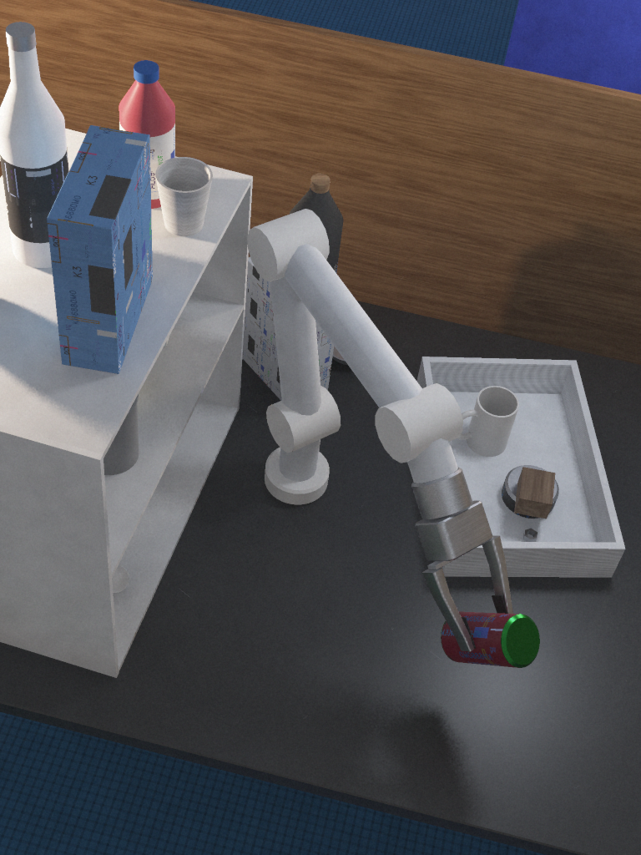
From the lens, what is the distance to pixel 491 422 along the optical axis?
190.7cm

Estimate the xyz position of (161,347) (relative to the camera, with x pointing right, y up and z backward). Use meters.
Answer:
(-0.185, 0.093, -1.421)

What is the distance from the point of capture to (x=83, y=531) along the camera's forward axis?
4.632 feet

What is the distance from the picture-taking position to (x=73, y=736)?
2.425m

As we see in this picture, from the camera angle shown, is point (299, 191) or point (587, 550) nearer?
point (587, 550)

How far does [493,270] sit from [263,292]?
0.608 metres

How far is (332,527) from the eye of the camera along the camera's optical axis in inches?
72.94

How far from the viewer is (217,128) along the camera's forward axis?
2.236 metres

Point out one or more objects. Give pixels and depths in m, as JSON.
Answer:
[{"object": "can", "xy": [495, 639], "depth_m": 1.508}, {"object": "bottle", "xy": [30, 149], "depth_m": 1.352}]

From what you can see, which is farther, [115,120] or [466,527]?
[115,120]

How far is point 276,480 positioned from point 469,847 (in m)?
0.947

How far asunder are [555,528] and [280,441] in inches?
17.86

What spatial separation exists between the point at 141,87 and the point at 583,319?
3.870ft

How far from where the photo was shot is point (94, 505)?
53.78 inches

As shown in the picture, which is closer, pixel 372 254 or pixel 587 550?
pixel 587 550

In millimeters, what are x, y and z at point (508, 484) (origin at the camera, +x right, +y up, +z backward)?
(292, -89, -1889)

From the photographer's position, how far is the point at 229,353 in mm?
1891

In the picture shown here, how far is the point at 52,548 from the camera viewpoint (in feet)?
4.788
